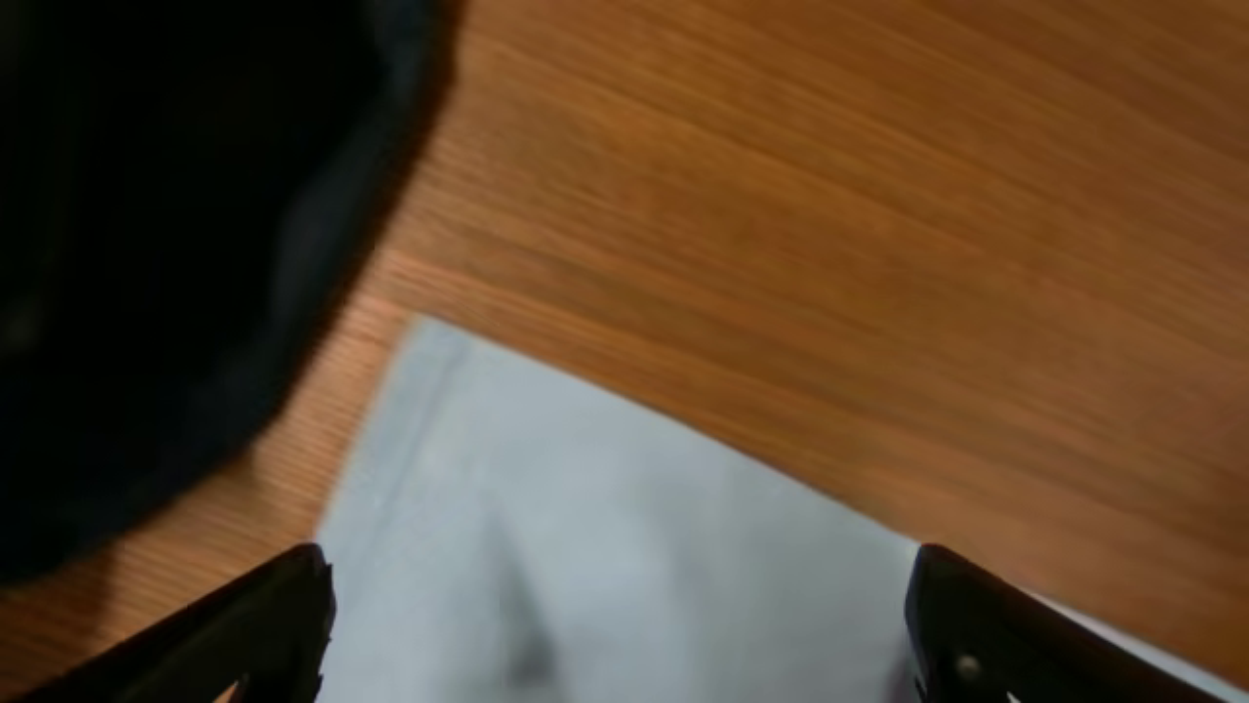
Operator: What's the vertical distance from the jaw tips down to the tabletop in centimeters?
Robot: The drop is 8.4 centimetres.
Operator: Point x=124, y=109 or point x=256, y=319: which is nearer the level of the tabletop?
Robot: Point x=256, y=319 is lower.
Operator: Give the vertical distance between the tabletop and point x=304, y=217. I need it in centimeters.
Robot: It's 1.6 centimetres up.
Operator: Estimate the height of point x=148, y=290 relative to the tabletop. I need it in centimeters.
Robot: Its height is 3.3 centimetres.
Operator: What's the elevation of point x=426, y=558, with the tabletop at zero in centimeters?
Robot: It's 0.0 centimetres up.
